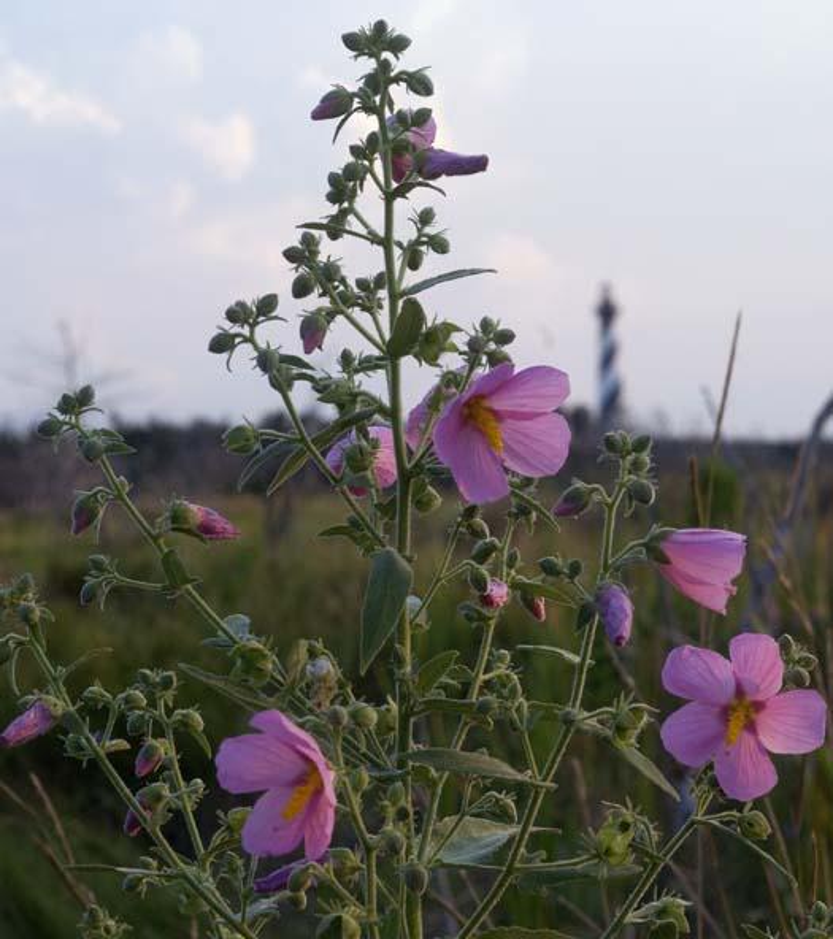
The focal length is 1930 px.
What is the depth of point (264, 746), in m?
0.672
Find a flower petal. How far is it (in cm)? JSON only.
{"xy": [468, 457], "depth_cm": 71.2}
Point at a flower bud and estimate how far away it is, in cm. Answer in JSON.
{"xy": [614, 613], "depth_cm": 68.9}
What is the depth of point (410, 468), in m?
0.741
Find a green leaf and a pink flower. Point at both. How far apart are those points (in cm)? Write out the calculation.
Green leaf: pixel (470, 765), depth ≈ 68.0 cm
Pink flower: pixel (738, 714), depth ≈ 73.8 cm
Offset in the image plane ≈ 10.5 cm
Depth offset = 73.8 - 68.0 = 5.8 cm
Straight-line distance = √(offset in the image plane² + depth offset²) = √(10.5² + 5.8²) = 12.0 cm
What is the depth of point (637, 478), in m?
0.740
